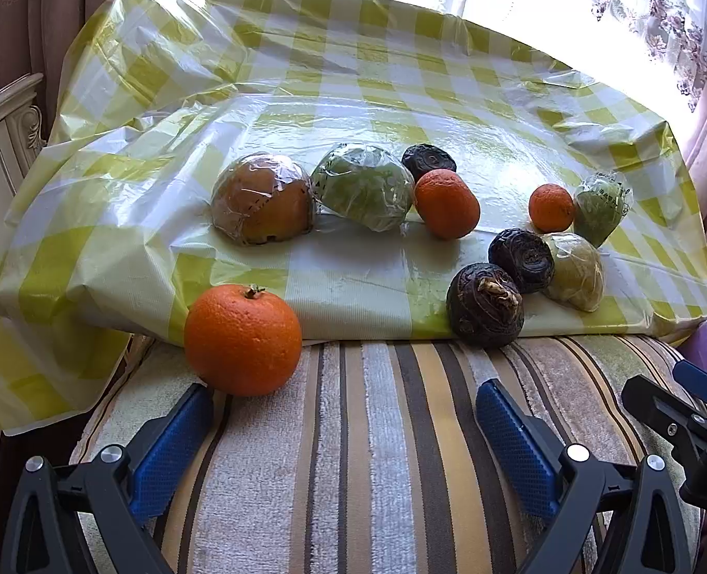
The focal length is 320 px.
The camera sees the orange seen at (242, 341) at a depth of 9.6 cm.
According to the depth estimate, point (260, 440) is 9.7 cm from the camera.
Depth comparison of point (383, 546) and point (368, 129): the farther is point (368, 129).
